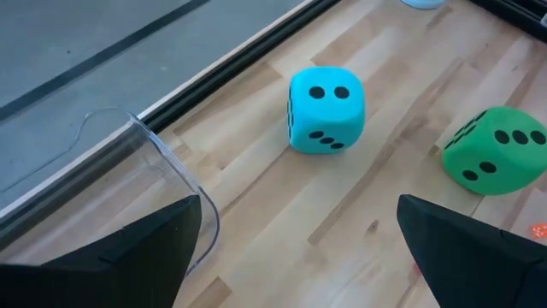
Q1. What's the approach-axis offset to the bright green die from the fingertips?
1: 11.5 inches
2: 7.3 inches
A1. 2

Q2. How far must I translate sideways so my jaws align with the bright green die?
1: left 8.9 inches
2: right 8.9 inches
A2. 2

